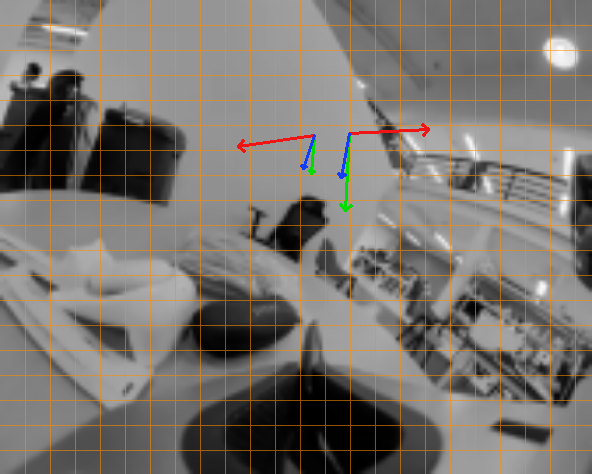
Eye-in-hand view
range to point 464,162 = 3.60m.
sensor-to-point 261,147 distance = 1.95m.
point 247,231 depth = 2.15m.
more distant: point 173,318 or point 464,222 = Point 464,222.
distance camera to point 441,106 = 4.23m.
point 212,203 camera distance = 1.93m.
